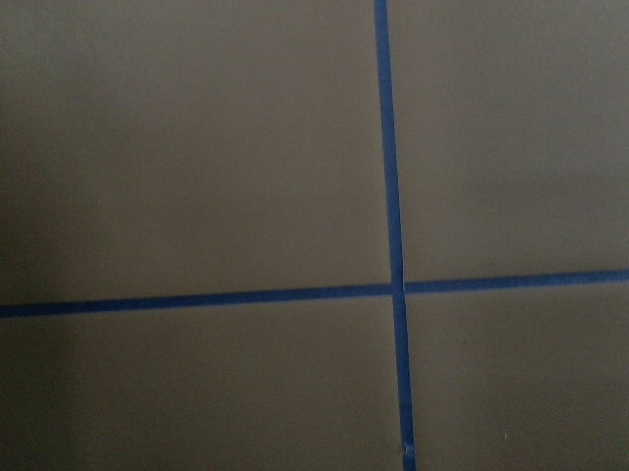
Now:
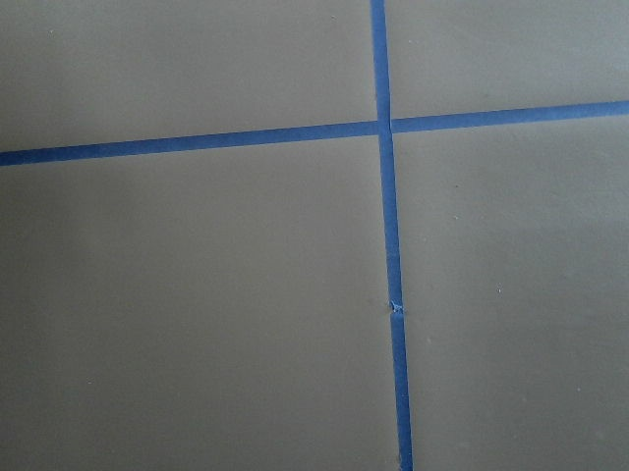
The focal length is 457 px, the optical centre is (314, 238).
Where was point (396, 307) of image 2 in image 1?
[408, 449]
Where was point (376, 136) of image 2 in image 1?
[390, 296]
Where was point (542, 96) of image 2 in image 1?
[545, 264]
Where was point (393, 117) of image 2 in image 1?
[406, 280]
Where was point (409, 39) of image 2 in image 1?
[421, 212]
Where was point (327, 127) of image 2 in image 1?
[346, 287]
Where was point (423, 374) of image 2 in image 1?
out of view
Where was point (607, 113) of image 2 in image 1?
[608, 279]
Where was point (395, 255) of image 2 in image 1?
[407, 402]
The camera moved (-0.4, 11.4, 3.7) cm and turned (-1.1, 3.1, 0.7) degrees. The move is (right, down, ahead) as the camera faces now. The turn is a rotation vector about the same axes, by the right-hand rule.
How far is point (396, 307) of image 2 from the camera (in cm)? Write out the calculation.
Same point in image 1: (408, 449)
Lens distortion: small
With the camera's turn undone = (408, 449) rotated by (1.1, -3.1, -0.7) degrees = (384, 435)
Disparity in y = 435 - 307 = 128 px
Pixels from centre = 435 - 238 = 197 px
Depth = (focal length × move down - pixels from centre × move ahead) / disparity = (457 × 11.4 - 197 × 3.7) / 128 = (5209.8 - 728.9) / 128 = 4480.9 / 128 = 35.0 cm
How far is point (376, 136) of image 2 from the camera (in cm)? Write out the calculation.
Same point in image 1: (390, 296)
Lens distortion: small
With the camera's turn undone = (390, 296) rotated by (1.1, -3.1, -0.7) degrees = (365, 286)
Disparity in y = 286 - 136 = 150 px
Pixels from centre = 286 - 238 = 48 px
Depth = (focal length × move down - pixels from centre × move ahead) / disparity = (457 × 11.4 - 48 × 3.7) / 150 = (5209.8 - 177.6) / 150 = 5032.2 / 150 = 33.5 cm
